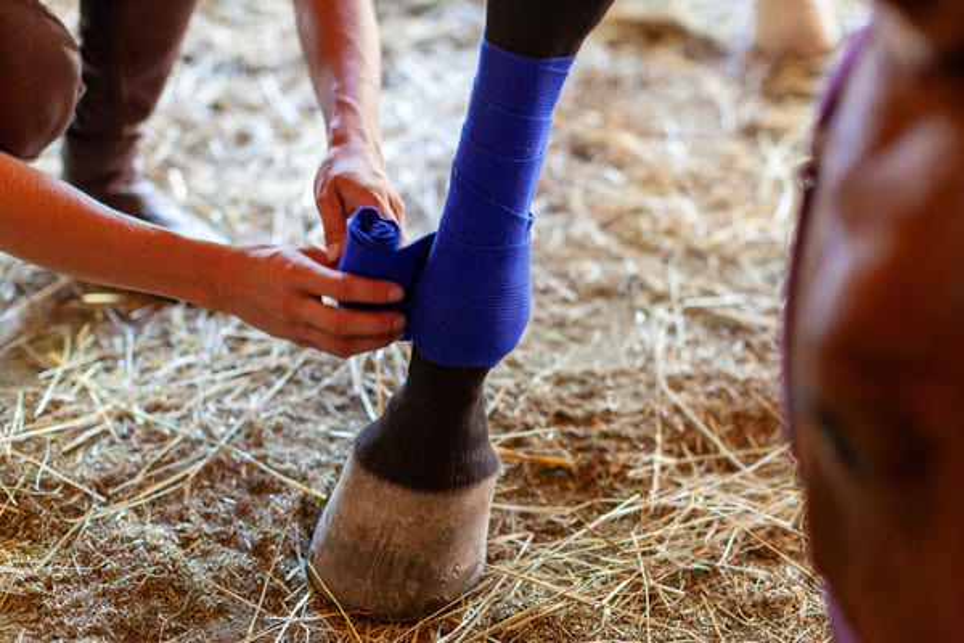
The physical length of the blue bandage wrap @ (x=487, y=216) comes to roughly 22.9 cm.
